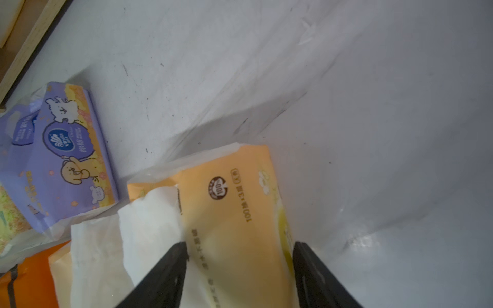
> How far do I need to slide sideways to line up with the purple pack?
left: 0.165 m
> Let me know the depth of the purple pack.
about 0.153 m
